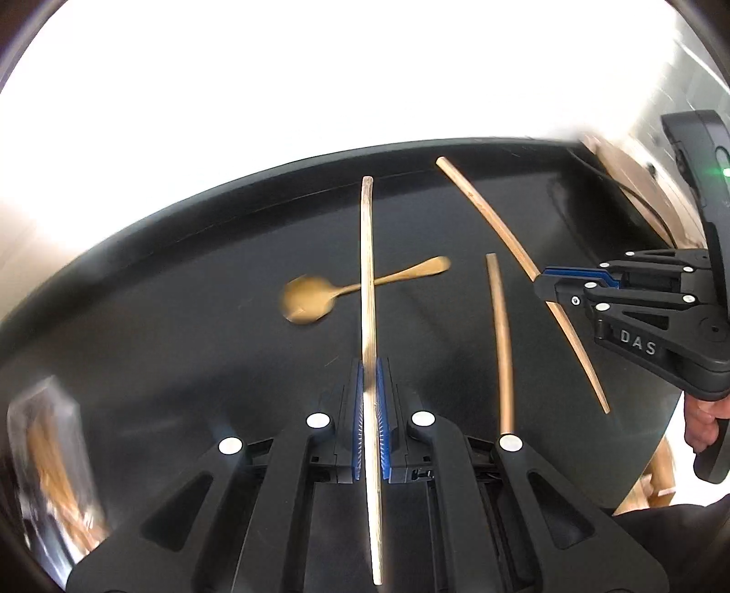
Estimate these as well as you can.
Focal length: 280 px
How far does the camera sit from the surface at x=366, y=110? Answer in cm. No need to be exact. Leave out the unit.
26
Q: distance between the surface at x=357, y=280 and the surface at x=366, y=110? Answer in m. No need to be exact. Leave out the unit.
0.19
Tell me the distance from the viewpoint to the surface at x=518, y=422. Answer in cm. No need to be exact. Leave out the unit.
21
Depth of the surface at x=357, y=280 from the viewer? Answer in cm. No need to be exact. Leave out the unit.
26
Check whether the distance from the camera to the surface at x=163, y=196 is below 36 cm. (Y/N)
Y
